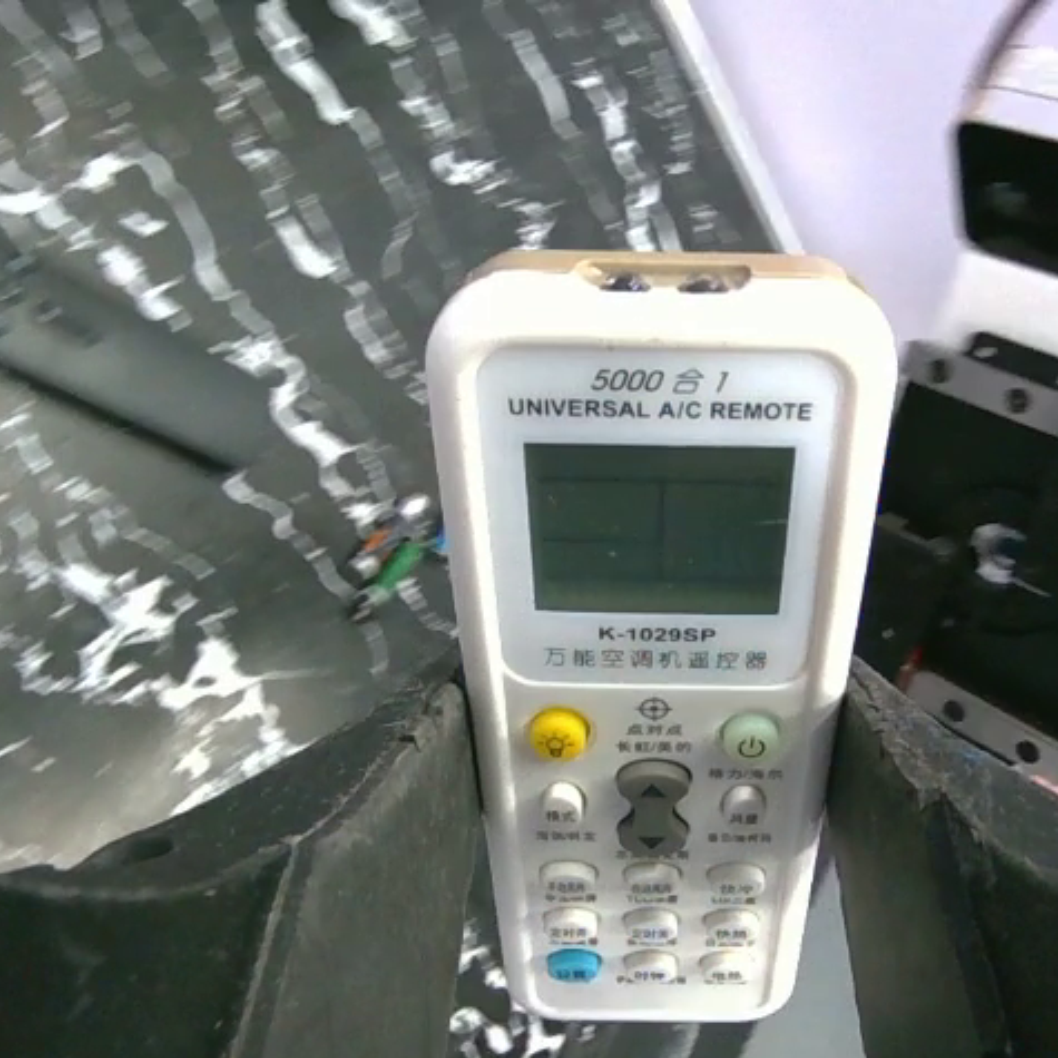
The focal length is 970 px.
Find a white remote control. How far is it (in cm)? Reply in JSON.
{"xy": [662, 384], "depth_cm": 10.1}
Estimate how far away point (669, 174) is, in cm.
60.4
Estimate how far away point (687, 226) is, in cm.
61.2
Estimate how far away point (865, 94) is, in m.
0.667
